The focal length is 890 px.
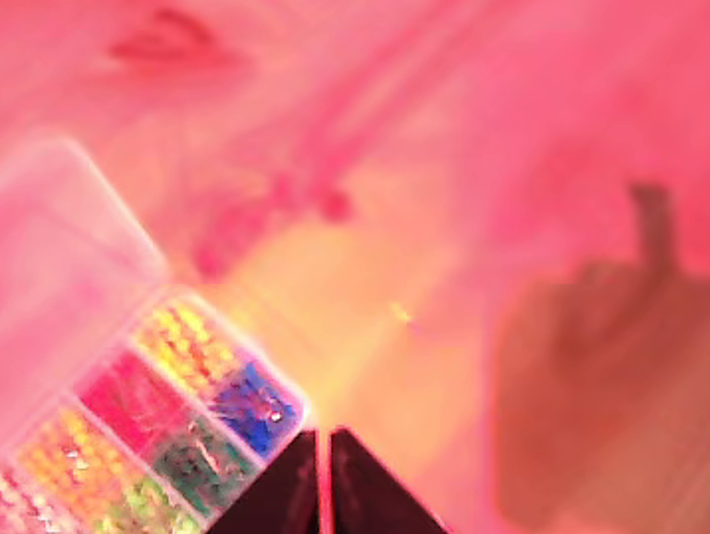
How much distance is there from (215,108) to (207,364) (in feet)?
0.314

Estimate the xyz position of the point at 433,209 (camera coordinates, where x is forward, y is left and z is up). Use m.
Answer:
(0.335, -0.029, 0.021)

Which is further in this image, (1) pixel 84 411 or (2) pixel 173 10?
(2) pixel 173 10

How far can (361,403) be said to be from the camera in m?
0.309

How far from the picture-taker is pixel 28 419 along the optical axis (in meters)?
0.272

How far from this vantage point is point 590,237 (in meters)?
0.348

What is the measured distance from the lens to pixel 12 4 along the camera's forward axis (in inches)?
12.32

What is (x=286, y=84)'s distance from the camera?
332 millimetres

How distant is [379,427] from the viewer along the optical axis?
0.309 m

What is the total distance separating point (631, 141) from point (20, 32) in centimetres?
23.5

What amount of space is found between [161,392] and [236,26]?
0.460ft

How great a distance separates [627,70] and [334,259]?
148 millimetres

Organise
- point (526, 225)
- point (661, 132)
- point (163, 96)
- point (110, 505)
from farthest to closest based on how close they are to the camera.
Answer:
point (661, 132) > point (526, 225) > point (163, 96) > point (110, 505)

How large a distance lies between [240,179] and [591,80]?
0.149 metres

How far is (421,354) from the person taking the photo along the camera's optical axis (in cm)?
31.9

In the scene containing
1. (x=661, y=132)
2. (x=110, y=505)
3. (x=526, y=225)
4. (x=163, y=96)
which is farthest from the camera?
(x=661, y=132)

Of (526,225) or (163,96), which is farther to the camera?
(526,225)

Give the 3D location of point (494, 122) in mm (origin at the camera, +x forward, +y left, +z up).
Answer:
(350, -54, 56)

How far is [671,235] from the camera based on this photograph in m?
0.357

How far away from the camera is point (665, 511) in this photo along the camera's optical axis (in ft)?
1.075

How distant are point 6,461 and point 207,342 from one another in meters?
0.071

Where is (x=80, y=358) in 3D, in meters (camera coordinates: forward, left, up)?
(0.288, 0.090, -0.030)
